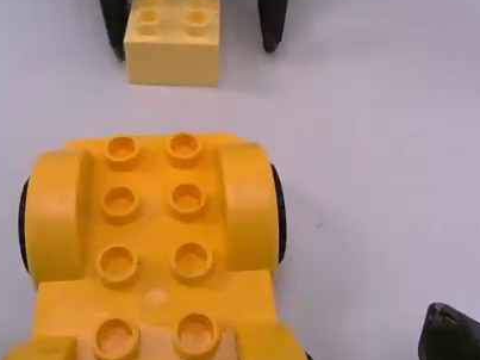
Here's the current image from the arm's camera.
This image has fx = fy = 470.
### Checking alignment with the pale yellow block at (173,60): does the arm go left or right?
Left, no doubt.

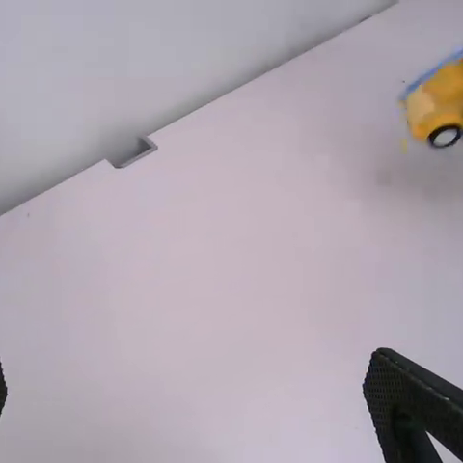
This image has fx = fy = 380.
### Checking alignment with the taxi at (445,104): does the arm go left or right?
Right, no doubt.

